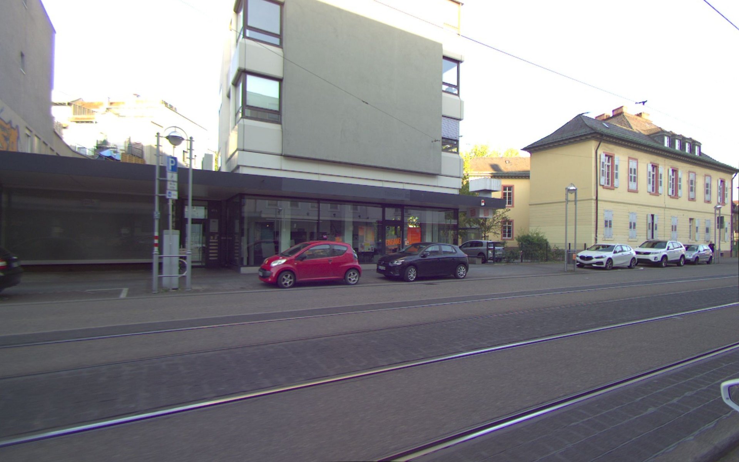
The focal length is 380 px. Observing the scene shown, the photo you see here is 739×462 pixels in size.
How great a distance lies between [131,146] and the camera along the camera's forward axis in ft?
125

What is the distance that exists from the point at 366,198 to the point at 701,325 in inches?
531

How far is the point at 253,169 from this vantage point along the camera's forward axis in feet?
52.0

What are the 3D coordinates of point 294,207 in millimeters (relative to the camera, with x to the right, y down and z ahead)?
(-4172, -1332, 20203)

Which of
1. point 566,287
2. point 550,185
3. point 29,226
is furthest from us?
point 550,185

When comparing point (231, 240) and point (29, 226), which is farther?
point (231, 240)

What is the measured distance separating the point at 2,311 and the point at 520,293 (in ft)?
37.3

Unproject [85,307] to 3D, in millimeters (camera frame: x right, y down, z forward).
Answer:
(-6066, 1503, 8005)

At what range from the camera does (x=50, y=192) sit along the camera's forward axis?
1436 cm

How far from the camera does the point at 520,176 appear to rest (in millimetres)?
45563

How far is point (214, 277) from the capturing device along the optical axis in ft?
43.8

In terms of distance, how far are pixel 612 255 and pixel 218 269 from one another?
21.3 metres

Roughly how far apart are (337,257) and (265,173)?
421 cm

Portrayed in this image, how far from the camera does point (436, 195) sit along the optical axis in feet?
59.9

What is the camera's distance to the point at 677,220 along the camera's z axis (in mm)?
34882

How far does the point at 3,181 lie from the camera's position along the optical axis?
13.7 meters

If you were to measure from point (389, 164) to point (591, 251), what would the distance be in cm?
1274

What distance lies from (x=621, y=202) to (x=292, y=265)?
2867 cm

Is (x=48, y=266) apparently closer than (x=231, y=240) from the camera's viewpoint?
Yes

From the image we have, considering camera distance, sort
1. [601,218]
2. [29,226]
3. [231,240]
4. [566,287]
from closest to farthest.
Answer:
[566,287] → [29,226] → [231,240] → [601,218]

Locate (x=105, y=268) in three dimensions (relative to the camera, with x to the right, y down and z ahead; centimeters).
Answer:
(-1079, 135, 1530)

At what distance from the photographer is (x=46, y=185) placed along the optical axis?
564 inches

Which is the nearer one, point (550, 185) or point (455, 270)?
point (455, 270)
